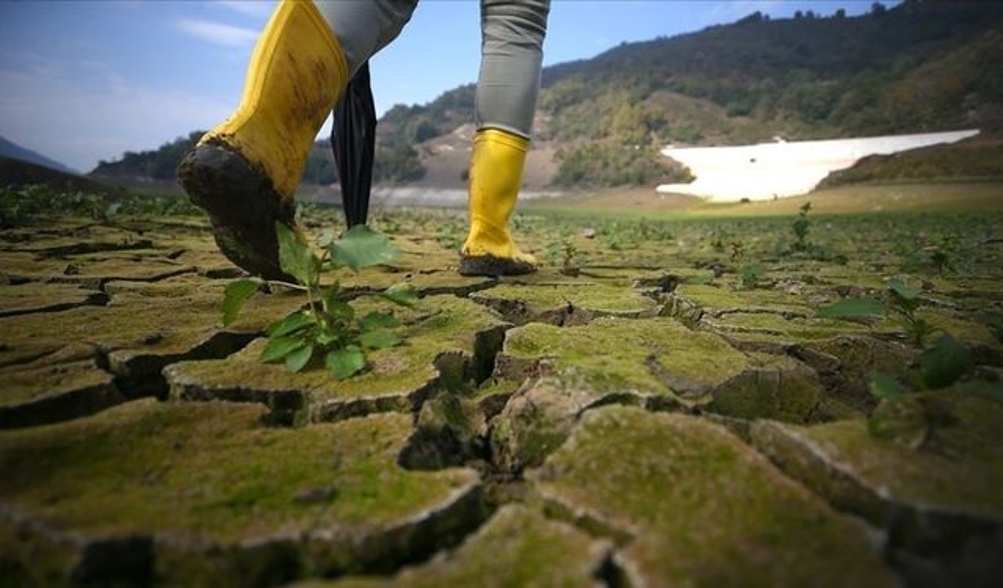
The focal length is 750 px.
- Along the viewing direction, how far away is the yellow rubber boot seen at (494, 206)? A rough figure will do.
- About 56 inches.
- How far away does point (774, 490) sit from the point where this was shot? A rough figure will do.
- About 23 inches.
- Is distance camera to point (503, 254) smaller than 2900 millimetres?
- Yes.
